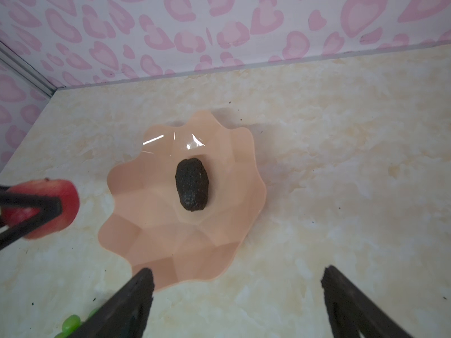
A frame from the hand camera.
- Euclidean distance, fingertips → the red fruit?
- 208 mm from the fingertips.
- Euclidean distance, fingertips → the fruit bowl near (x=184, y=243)?
- 210 mm from the fingertips.
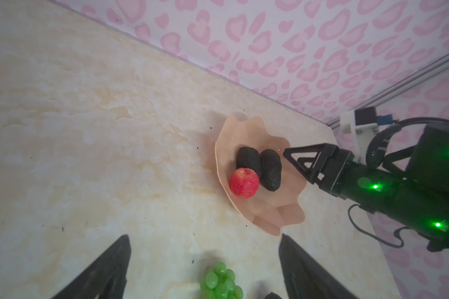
- Euclidean distance, fingertips → the fruit bowl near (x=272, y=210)?
- 324 mm from the fingertips.
- Euclidean distance, fingertips → the red fruit?
- 250 mm from the fingertips.
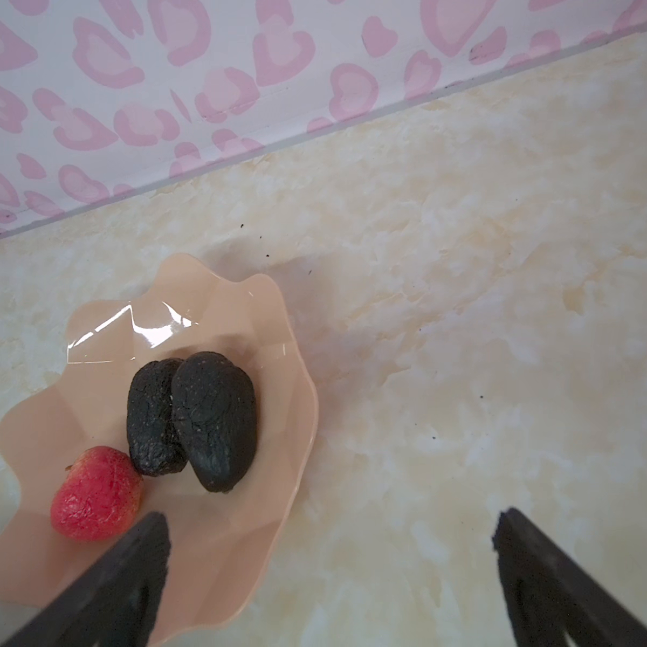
- Euclidean distance, fingertips → the fruit bowl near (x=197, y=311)?
- 250 mm from the fingertips.
- Euclidean distance, fingertips → the red fruit?
- 216 mm from the fingertips.
